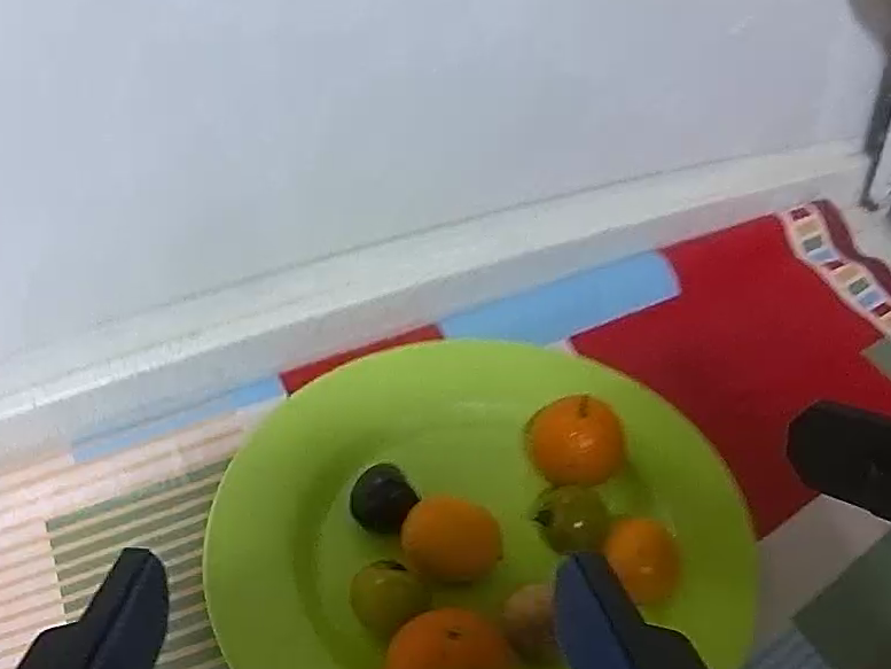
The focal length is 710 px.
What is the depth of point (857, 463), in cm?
10.7
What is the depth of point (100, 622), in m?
0.092
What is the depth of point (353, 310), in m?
0.333
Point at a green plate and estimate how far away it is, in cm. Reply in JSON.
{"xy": [442, 411], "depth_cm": 31.9}
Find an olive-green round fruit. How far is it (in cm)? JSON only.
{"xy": [384, 592], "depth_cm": 23.6}
